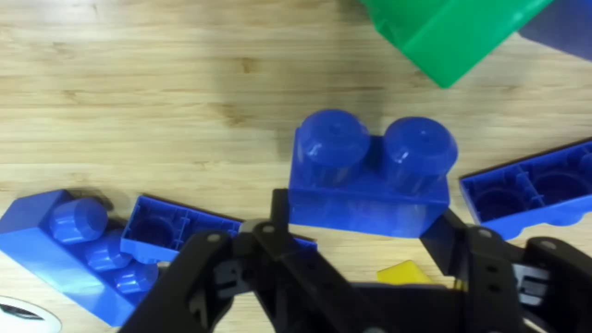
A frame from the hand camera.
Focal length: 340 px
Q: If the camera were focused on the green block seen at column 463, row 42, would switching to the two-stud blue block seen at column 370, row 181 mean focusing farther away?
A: yes
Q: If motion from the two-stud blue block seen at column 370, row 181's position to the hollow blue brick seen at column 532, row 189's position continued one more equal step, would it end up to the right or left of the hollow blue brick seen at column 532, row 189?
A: right
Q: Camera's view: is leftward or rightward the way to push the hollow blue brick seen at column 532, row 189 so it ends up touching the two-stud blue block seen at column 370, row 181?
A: leftward
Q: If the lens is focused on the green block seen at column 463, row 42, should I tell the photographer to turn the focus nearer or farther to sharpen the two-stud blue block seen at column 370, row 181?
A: farther
